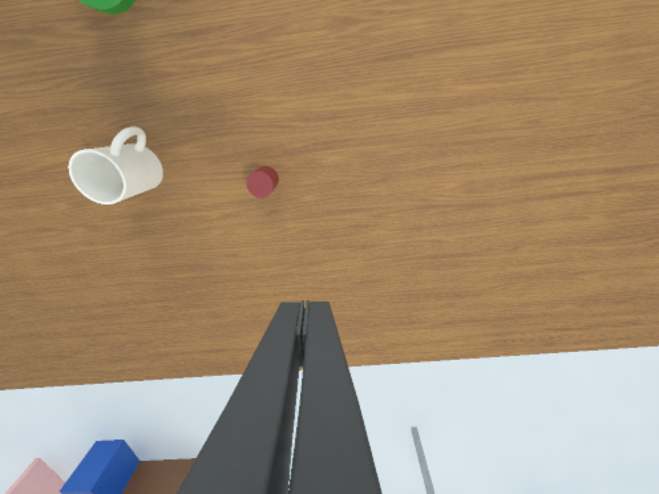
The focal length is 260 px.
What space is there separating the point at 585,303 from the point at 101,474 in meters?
2.575

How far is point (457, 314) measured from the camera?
52.9 centimetres

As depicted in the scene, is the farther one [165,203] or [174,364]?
[174,364]

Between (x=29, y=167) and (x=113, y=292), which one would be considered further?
(x=113, y=292)

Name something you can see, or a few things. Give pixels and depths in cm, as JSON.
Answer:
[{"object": "mug", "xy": [106, 177], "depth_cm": 38.3}, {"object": "cylinder", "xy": [262, 181], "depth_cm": 37.2}]

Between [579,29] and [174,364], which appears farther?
[174,364]

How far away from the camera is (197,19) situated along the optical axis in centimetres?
32.7

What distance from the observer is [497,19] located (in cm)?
32.5

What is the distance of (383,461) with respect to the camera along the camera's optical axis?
6.283 feet

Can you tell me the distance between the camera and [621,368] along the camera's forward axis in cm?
147.8

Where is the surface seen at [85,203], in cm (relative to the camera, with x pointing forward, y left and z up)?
(43.5, 40.5, 7.3)

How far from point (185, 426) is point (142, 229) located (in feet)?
6.217

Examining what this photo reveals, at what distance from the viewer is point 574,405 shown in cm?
162.1

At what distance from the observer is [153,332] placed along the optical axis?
0.559m

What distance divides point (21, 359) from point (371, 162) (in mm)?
874

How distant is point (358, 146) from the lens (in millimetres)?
392

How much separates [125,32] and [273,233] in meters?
0.323

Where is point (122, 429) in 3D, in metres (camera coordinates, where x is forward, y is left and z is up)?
(1.780, 1.387, -1.221)
